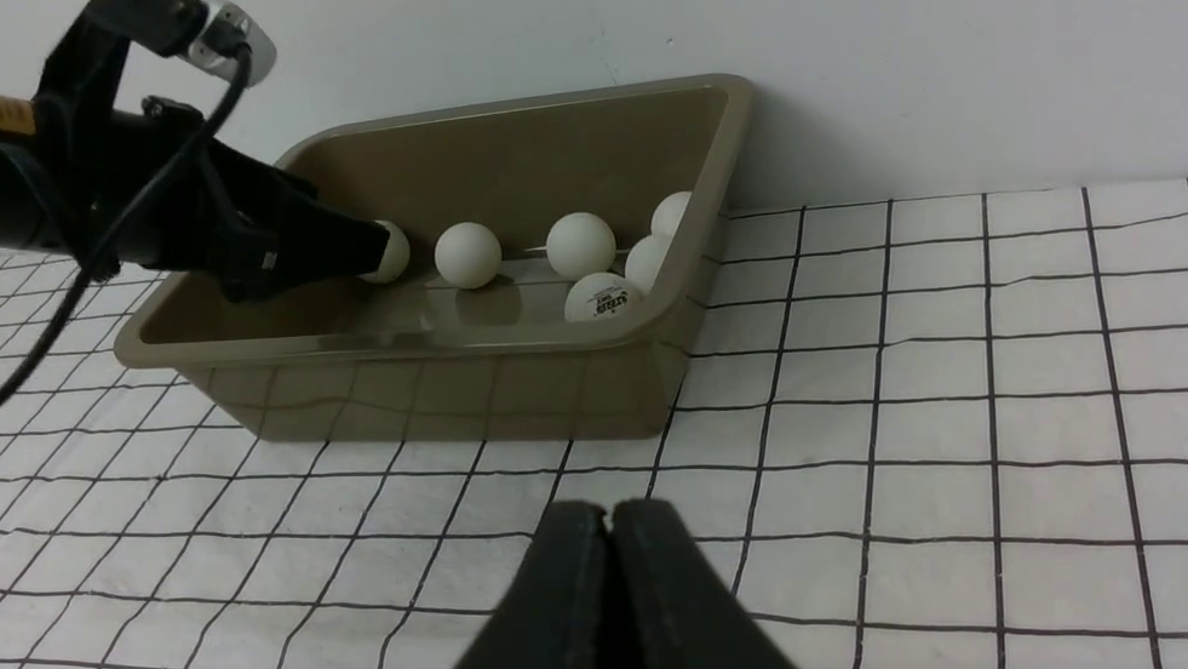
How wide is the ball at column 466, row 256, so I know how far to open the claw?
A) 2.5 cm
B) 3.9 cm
B
